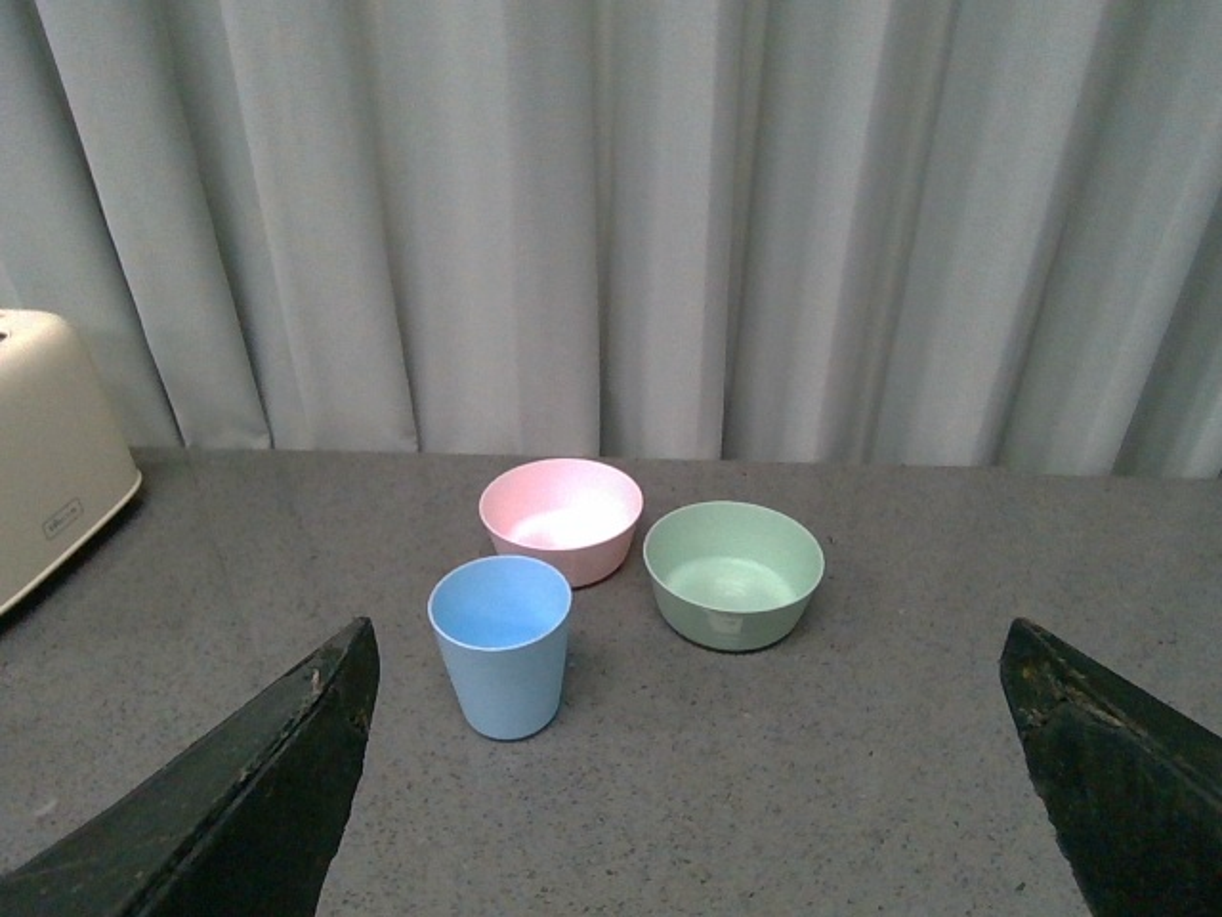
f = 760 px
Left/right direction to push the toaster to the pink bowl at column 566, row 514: right.
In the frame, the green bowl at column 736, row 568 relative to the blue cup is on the right.
